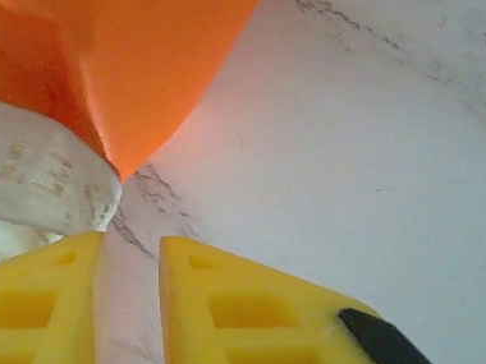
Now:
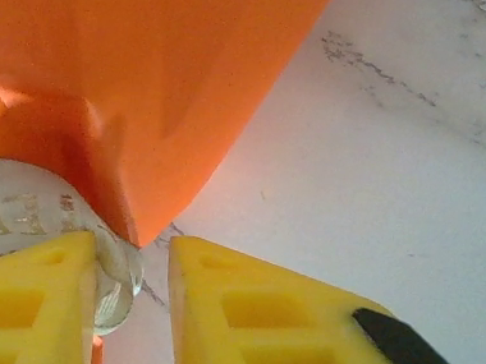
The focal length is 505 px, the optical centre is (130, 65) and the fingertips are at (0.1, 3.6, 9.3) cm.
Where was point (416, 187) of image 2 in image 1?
[381, 125]
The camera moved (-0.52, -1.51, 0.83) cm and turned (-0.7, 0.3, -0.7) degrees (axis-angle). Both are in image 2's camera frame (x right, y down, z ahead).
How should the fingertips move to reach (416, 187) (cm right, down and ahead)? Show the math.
In image 1: (381, 125)
Lens distortion: small
Without the rotation = (381, 125) rotated by (0.7, -0.3, 0.7) degrees = (377, 122)
Parallax in y = 122 − 187 = -65 px
Pixels from centre = 122 − 65 = 57 px
Depth = (focal length × move down − pixels from centre × move ahead) / parallax = (505 × (-1.51) − 57 × 0.83) / (-65) = (-762.55 − 47.31) / (-65) = -809.86 / (-65) = 12.5 cm
Right of the camera = (x − centre x) × depth / focal length = (416 − 130) × 12.5 / 505 = 7.1 cm
Down from the camera = (y − centre y) × depth / focal length = (187 − 65) × 12.5 / 505 = 3.0 cm
Offset = (right, down, depth) − fingertips = (7.1, 3.0, 12.5) − (0.1, 3.6, 9.3) = (7.0, -0.6, 3.2) cm
Between the fingers? no
